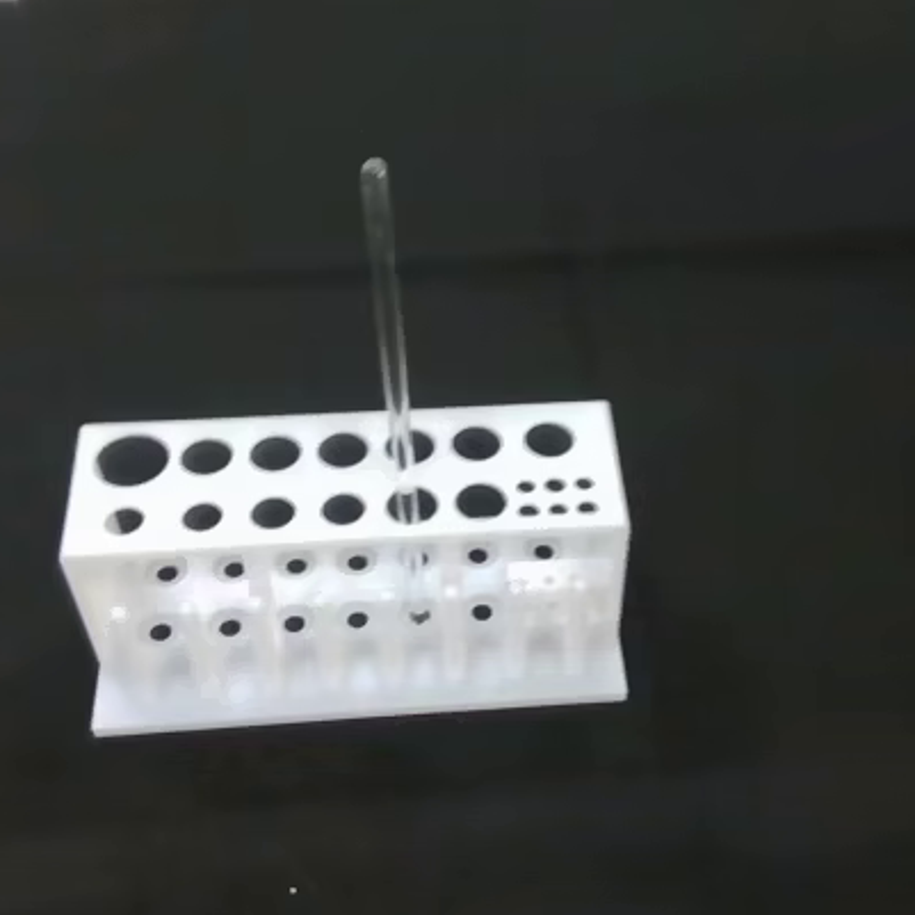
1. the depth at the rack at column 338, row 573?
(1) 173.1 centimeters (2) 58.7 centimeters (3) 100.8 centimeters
2
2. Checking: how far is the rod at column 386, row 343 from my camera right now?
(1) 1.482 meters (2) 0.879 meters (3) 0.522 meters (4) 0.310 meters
3
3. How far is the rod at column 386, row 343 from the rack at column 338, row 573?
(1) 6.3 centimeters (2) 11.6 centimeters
2
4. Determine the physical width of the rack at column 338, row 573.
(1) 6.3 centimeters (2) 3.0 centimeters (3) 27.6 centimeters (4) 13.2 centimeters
4
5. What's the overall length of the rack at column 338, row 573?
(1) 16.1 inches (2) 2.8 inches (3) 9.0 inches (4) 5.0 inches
3
